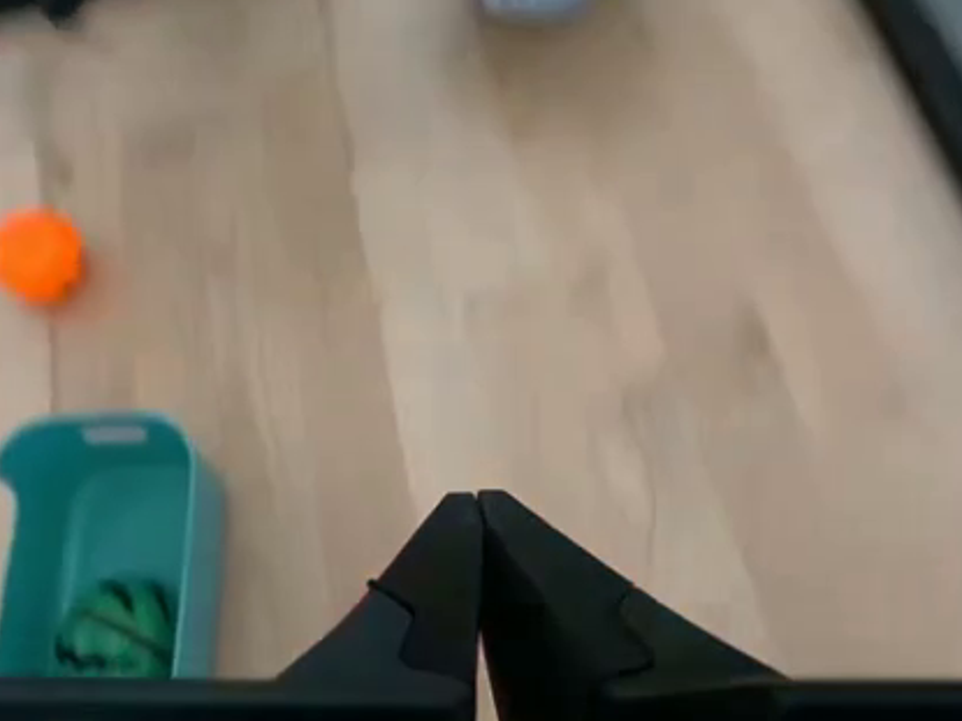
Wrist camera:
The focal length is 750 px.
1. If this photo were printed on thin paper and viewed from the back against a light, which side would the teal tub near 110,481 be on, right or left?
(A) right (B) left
(A)
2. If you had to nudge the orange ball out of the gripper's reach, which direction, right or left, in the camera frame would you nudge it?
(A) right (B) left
(B)
